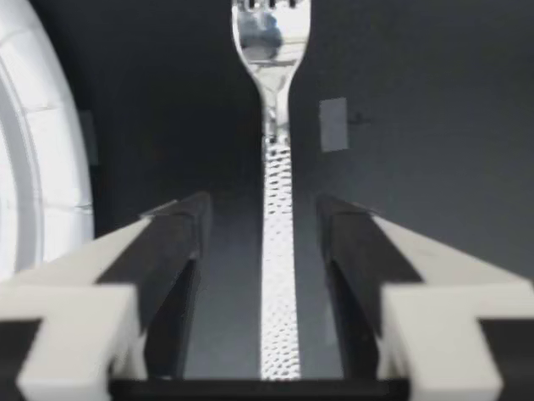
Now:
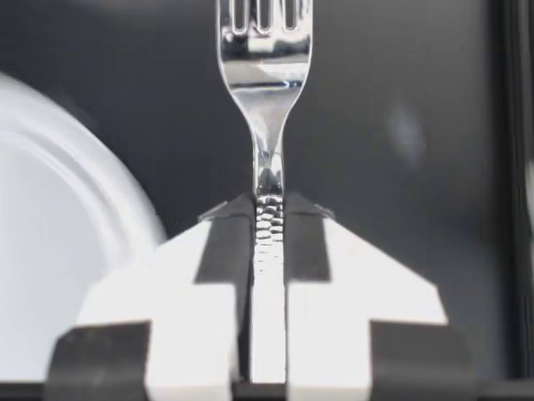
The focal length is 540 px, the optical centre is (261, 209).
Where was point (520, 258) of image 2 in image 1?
out of view
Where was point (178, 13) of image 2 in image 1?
out of view
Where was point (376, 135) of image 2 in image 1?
out of view
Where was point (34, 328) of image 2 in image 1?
out of view
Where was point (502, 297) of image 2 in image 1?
out of view
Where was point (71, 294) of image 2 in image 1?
out of view
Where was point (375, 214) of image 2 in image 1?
[483, 107]
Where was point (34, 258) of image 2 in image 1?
out of view
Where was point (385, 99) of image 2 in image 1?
out of view
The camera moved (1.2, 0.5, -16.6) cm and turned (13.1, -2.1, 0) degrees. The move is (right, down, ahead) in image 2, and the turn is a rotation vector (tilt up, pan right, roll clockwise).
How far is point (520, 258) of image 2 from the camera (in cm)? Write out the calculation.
In image 1: out of view, so can't triangulate
Depth ≈ 36.3 cm
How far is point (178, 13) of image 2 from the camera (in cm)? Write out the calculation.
In image 1: out of view, so can't triangulate
Depth ≈ 32.9 cm
